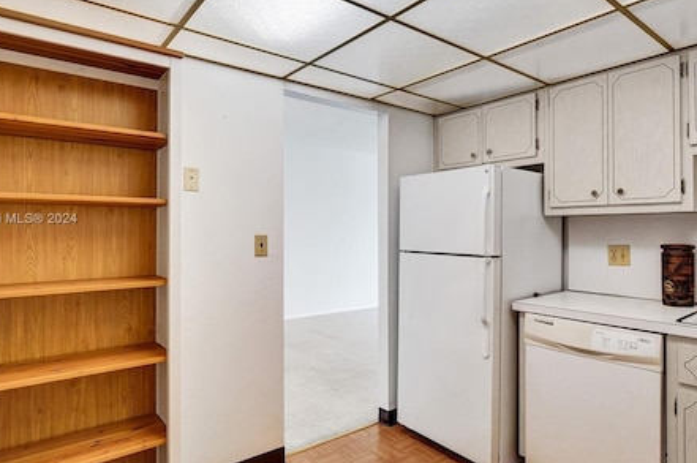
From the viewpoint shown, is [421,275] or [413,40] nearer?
[413,40]

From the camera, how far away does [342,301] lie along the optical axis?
694 cm

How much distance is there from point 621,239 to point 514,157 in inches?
31.4

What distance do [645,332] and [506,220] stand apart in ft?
2.78

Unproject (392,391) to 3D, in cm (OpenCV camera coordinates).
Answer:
(32, 109, 310)

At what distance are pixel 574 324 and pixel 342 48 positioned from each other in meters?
1.76

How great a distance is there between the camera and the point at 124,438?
6.20 feet

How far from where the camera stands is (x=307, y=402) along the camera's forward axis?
139 inches

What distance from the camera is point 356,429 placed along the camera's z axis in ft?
10.0

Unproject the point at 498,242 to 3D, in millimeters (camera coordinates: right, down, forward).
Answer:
(824, 59, 2390)

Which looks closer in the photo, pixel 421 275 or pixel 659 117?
pixel 659 117

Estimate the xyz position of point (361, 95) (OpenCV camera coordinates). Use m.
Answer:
(0.09, -0.89, 2.90)

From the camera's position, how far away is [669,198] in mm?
2090

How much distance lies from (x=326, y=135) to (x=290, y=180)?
104 cm

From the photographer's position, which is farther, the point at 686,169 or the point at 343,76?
the point at 343,76

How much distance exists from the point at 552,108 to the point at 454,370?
1.65 meters

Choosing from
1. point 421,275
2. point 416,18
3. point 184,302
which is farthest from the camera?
point 421,275

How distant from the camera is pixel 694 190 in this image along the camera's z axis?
2.02 meters

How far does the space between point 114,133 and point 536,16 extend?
1.74m

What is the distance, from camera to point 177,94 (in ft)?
6.20

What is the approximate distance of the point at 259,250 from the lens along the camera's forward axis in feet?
8.25

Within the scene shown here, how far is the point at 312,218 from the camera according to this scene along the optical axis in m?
6.53

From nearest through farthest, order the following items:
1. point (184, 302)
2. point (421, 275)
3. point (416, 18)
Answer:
point (416, 18)
point (184, 302)
point (421, 275)
